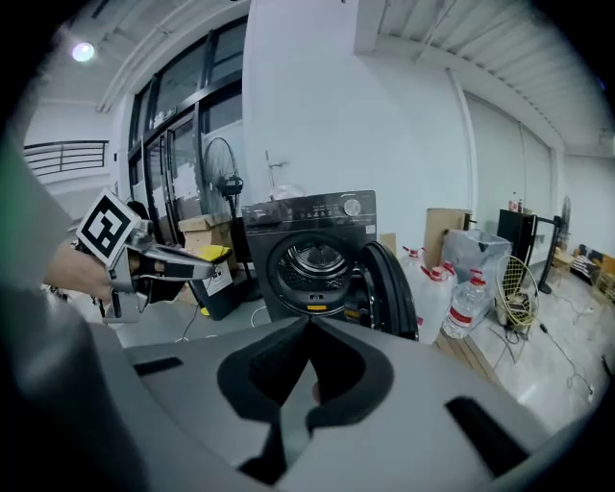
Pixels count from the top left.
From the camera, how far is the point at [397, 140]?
~103.2 cm
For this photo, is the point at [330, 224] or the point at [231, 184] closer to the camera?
the point at [330, 224]
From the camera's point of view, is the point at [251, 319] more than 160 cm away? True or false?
false
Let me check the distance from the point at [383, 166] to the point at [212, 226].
~180.5 cm
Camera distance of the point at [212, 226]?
~139.3 cm
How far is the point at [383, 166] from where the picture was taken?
~113.2 cm
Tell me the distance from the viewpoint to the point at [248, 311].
~117.4 cm
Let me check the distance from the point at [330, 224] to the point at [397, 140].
~121.1 cm
